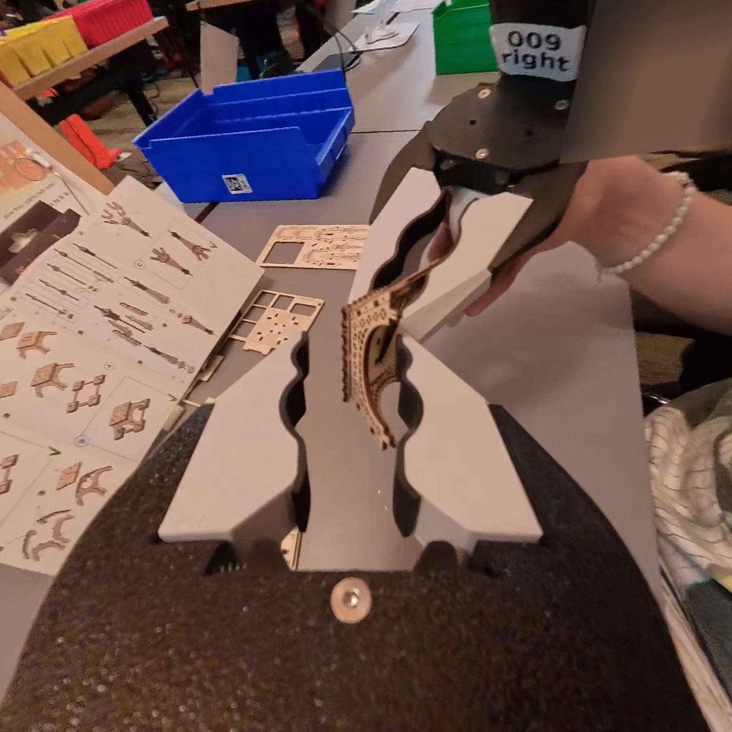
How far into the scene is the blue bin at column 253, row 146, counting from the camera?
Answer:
about 0.464 m
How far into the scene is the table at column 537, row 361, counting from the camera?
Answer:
about 0.307 m
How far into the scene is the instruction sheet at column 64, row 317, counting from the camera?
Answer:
about 0.294 m
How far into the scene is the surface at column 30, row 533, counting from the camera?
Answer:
about 0.244 m
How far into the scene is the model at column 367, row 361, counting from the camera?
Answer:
about 0.146 m
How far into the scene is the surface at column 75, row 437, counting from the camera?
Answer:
about 0.277 m
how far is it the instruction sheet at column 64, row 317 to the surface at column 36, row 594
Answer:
about 0.227 m
